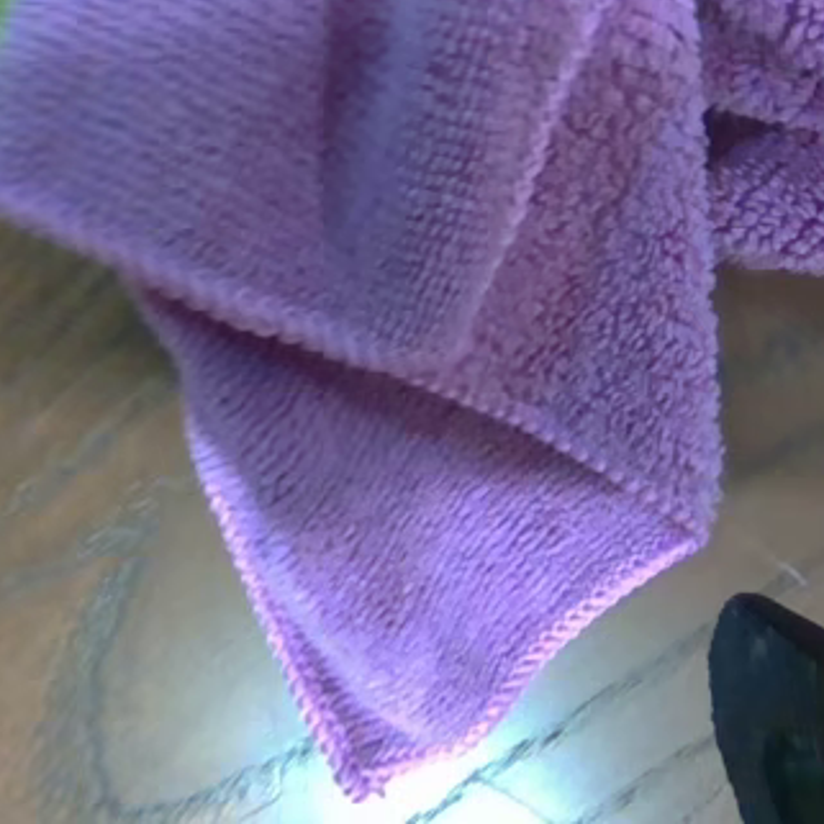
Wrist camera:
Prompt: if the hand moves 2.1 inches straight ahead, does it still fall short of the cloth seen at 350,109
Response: no

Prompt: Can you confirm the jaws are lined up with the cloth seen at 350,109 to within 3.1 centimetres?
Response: no

